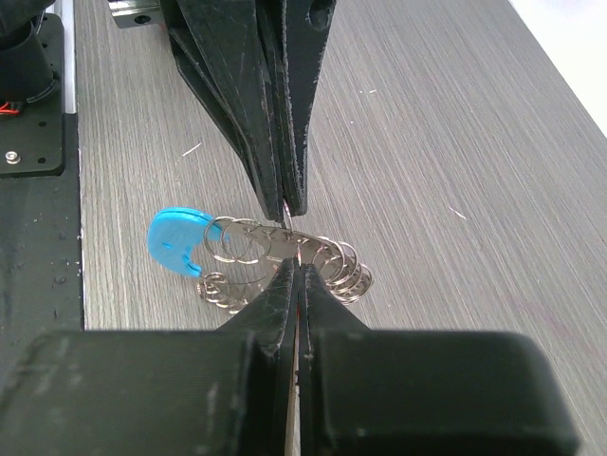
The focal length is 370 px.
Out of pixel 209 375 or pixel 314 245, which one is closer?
pixel 209 375

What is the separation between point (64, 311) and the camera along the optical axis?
10.82 inches

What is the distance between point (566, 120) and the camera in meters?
0.543

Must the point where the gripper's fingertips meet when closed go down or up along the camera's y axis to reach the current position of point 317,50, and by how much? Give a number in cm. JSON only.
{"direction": "up", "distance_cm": 7.0}

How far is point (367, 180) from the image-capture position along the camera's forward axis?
0.401 meters

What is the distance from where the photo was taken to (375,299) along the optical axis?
341mm

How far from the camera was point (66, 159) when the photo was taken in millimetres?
328

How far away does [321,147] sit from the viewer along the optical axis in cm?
40.6

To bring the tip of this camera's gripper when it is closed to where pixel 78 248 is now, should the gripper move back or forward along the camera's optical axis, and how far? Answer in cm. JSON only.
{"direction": "forward", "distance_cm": 14.7}

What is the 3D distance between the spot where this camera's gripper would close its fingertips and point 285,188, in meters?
0.034

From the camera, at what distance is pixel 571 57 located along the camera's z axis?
60.5 cm

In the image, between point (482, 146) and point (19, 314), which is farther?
point (482, 146)

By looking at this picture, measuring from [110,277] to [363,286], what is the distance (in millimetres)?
211

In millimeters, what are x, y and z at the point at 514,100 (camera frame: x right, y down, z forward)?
(304, -184, 533)

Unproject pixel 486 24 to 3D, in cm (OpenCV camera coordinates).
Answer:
(30.0, -33.7, 60.9)

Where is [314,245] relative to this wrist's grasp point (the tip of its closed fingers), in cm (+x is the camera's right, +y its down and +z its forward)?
(0.7, -1.0, 2.5)

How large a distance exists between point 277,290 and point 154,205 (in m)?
0.256

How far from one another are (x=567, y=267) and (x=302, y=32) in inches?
17.42

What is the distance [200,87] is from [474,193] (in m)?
0.371

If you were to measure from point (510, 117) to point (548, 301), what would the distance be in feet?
0.870

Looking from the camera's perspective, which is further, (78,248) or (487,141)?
(487,141)

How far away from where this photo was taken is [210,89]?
0.148 metres

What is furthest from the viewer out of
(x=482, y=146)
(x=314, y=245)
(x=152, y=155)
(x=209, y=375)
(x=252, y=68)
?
(x=482, y=146)

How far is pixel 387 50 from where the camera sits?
1.680 feet

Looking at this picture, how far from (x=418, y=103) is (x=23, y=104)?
0.430 meters

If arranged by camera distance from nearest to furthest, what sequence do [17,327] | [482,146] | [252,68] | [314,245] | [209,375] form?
[209,375] → [252,68] → [314,245] → [17,327] → [482,146]

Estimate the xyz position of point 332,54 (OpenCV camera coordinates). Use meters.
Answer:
(0.036, -0.224, 0.480)
